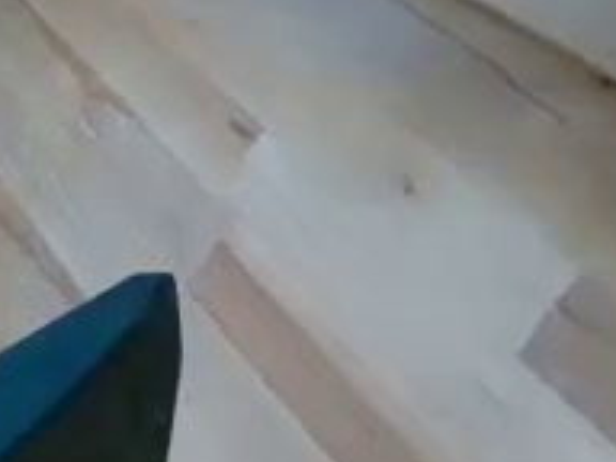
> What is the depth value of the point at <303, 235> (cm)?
Roughly 49.5 centimetres.
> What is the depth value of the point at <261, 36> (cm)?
Roughly 54.1 centimetres.
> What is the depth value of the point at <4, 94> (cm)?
Roughly 64.9 centimetres.
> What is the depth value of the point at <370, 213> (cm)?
Roughly 47.7 centimetres.
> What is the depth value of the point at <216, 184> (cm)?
Roughly 53.4 centimetres.
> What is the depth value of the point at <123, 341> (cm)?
Roughly 9.0 centimetres.
